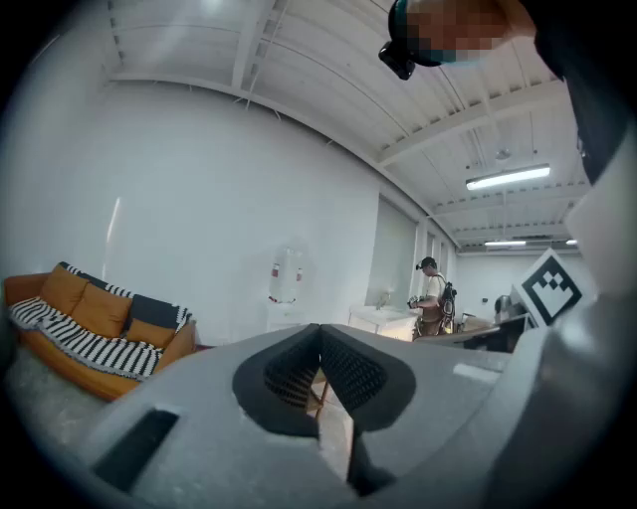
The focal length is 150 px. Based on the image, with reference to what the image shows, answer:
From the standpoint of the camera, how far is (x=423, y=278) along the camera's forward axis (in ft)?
9.665

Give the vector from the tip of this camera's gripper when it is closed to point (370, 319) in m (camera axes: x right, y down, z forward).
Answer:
(0.547, 0.673, 1.373)

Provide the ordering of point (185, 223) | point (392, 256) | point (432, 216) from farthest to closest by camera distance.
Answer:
point (432, 216) > point (392, 256) > point (185, 223)

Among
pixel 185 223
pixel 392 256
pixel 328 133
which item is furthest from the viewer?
pixel 392 256

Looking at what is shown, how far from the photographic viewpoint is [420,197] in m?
2.605

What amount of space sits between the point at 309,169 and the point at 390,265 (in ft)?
6.665

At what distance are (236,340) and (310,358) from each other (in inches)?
57.42

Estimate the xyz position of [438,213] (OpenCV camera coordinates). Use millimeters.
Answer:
(2724, -891, 2840)

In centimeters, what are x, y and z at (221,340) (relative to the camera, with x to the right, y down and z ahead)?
(-85.4, 77.7, 106.8)

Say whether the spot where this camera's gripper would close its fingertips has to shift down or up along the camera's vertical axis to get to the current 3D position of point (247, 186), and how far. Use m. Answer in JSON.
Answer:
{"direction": "up", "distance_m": 0.658}

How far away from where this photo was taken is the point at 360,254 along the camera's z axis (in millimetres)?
1875

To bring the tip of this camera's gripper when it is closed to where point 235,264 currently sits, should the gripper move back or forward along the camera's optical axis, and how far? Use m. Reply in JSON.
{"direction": "forward", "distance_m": 1.063}

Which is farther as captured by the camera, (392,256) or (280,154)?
(392,256)

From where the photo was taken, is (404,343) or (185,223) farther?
(185,223)

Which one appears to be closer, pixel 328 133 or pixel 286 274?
pixel 286 274

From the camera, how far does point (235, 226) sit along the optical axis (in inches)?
46.55

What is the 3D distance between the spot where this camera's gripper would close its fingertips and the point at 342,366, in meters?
0.036

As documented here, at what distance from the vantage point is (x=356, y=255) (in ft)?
6.037

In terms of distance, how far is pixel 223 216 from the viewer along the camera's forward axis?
113.3 cm

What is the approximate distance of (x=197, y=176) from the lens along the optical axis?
101.4 centimetres

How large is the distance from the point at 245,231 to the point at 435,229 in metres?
4.358

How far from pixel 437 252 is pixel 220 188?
192.65 inches

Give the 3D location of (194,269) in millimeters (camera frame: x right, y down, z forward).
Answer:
(-1004, 144, 1006)

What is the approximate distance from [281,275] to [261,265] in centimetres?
27.6

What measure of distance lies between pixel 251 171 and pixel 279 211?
0.473 m

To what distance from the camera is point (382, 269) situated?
2351 millimetres

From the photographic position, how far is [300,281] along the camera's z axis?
121.0 centimetres
